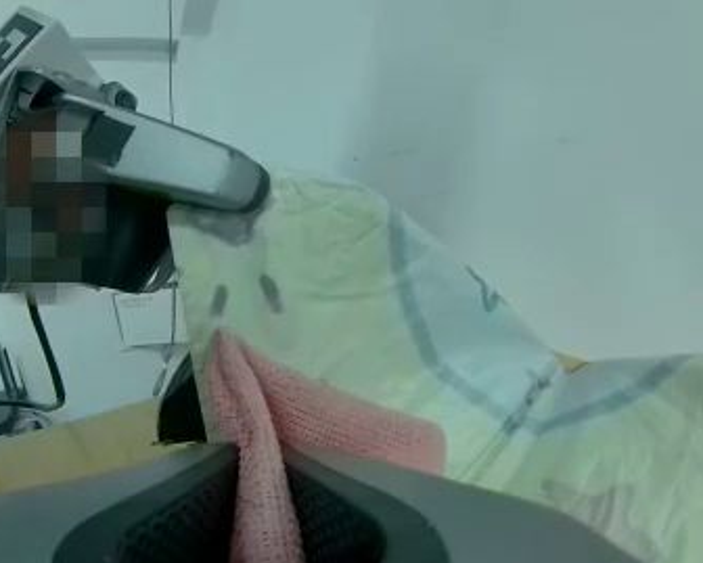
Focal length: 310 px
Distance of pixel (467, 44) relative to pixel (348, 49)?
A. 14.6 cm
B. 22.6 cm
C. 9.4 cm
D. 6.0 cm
B
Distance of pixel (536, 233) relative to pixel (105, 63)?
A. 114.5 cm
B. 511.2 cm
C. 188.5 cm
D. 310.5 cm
A
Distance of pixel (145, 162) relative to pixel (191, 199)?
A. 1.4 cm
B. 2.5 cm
B
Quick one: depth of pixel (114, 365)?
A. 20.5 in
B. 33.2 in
B
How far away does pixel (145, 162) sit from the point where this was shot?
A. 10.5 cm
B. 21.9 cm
A
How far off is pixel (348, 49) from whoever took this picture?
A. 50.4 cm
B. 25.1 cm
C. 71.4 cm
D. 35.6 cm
A
